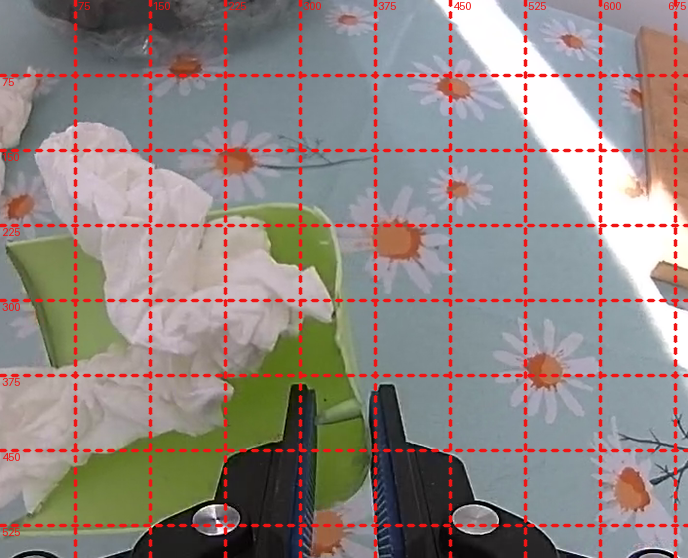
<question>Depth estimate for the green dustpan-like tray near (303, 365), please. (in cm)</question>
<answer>12.5 cm</answer>
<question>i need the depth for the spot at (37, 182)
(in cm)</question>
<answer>32.7 cm</answer>
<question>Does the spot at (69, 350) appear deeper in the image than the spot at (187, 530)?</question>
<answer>Yes</answer>
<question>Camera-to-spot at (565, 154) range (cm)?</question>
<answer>36.2 cm</answer>
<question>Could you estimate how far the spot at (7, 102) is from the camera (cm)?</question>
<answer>32.1 cm</answer>
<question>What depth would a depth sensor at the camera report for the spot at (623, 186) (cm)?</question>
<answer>35.0 cm</answer>
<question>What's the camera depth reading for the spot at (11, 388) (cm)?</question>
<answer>12.6 cm</answer>
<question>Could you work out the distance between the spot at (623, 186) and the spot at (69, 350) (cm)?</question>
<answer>33.4 cm</answer>
